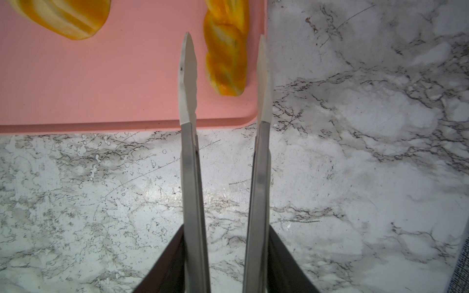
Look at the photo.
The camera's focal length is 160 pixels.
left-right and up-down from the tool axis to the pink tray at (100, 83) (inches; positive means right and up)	[-6.1, 2.2]
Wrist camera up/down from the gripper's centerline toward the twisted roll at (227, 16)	up
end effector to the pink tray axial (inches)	5.9
